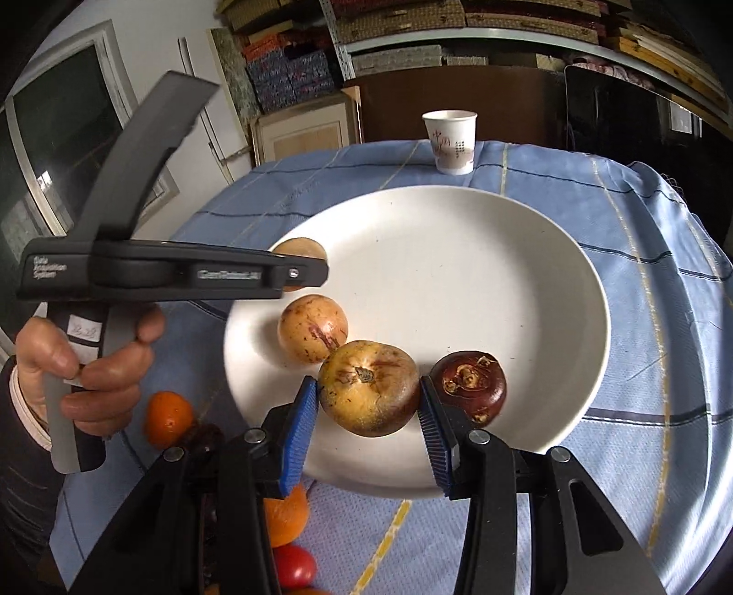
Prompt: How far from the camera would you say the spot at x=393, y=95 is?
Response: 36.9 inches

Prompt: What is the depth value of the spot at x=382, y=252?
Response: 9.7 inches

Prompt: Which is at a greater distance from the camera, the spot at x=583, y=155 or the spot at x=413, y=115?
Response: The spot at x=413, y=115

